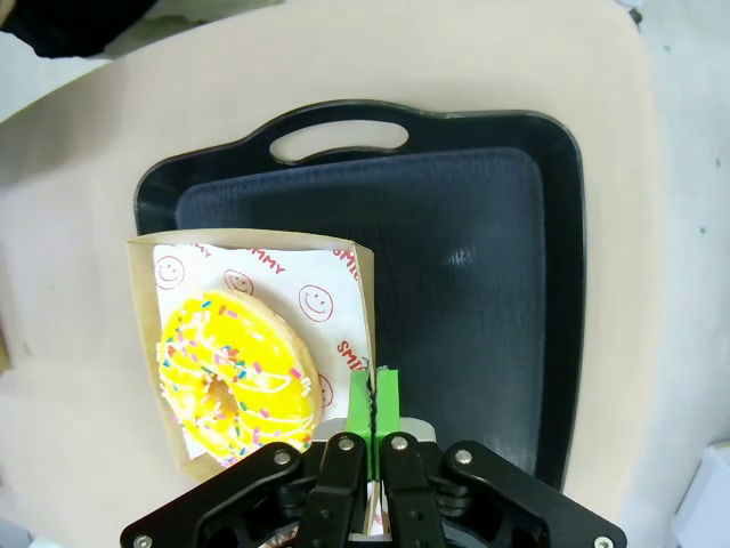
what depth is the point at (27, 337) at
a: 100 mm b: 148 mm c: 326 mm d: 220 mm
Answer:
c
The point at (402, 95) is how far from the camera?
a: 463 mm b: 126 mm c: 242 mm
Answer:
c
Which has the larger depth value, the point at (89, 72) or the point at (70, 291)?
a: the point at (89, 72) b: the point at (70, 291)
Answer:
b
How much distance separates the camera from the point at (136, 89)?
a: 257 mm b: 122 mm c: 58 mm
Answer:
a
need distance the point at (136, 89) to the point at (403, 381)
a: 295 mm b: 186 mm c: 467 mm d: 117 mm
Answer:
a
72 mm: is the point at (235, 250) farther than that from the camera?
a: No b: Yes
Answer:
b
Now find how far the point at (27, 337) is from the point at (235, 250).
a: 337 mm b: 1213 mm c: 178 mm d: 640 mm
Answer:
a
Compute the depth of the point at (403, 381) in camera coordinates.
a: 1749 mm b: 950 mm c: 516 mm d: 281 mm
Answer:
d
